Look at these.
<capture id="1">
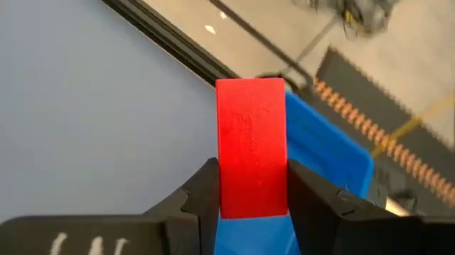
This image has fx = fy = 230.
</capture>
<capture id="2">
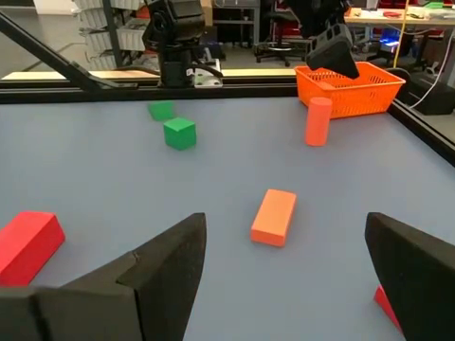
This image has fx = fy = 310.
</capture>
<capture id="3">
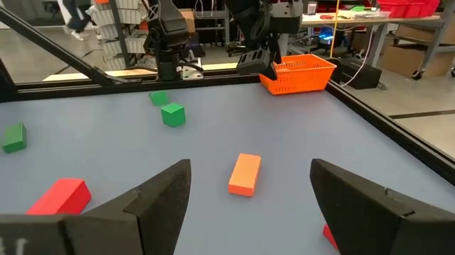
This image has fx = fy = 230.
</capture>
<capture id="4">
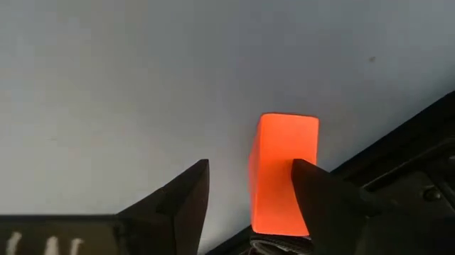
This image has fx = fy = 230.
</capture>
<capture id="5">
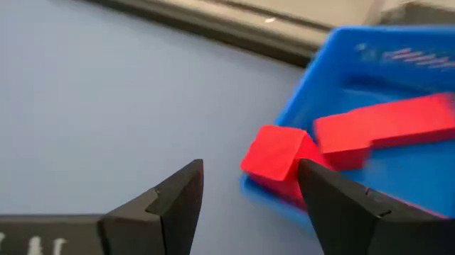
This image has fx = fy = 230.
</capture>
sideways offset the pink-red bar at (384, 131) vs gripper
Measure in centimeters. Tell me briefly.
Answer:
From here, 9.5 cm to the right.
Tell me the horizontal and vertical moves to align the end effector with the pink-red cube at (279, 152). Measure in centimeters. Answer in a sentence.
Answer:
Move the gripper 1.5 cm to the right and 0.4 cm up.
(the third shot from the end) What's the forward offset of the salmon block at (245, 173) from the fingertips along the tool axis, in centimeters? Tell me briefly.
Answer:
14.6 cm.
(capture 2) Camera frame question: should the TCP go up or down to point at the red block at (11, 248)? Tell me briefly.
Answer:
Down, in the camera frame.
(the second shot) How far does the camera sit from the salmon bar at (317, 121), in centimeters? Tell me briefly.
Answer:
Looks like 40.0 cm.
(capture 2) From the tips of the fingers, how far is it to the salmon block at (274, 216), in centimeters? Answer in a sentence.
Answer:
That's about 17.0 cm.
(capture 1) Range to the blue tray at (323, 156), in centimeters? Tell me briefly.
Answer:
Roughly 23.7 cm from the viewpoint.
